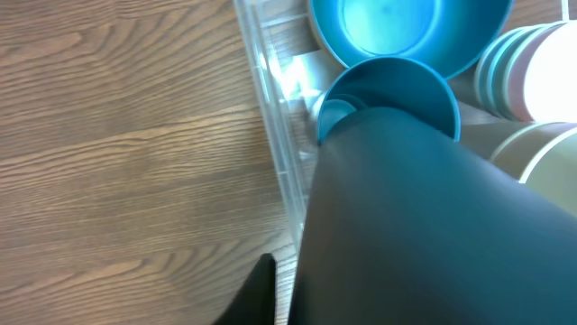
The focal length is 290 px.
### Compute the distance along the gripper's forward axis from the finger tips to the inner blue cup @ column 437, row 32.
About 10.4 in

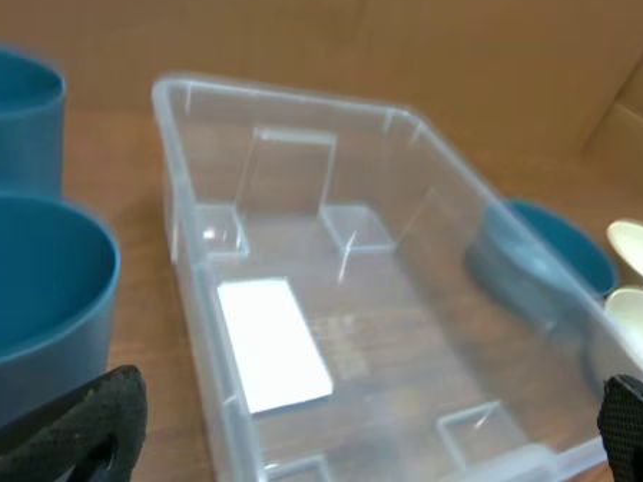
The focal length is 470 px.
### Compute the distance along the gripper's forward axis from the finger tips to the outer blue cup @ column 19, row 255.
About 4.3 in

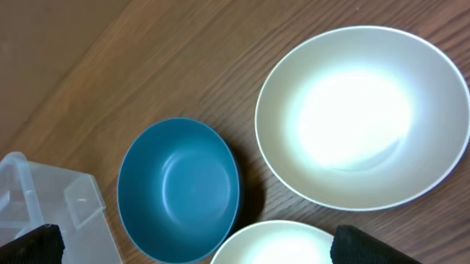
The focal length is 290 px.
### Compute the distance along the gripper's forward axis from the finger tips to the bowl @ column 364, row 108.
About 8.2 in

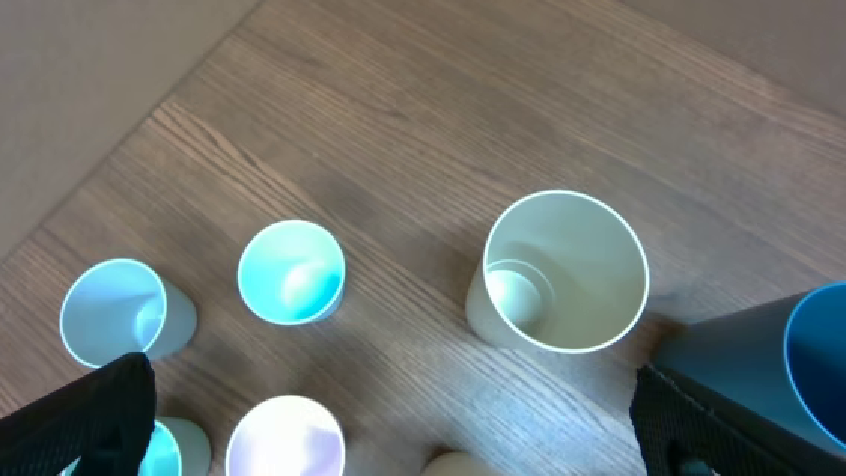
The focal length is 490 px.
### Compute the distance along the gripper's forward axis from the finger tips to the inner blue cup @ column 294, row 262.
About 11.2 in

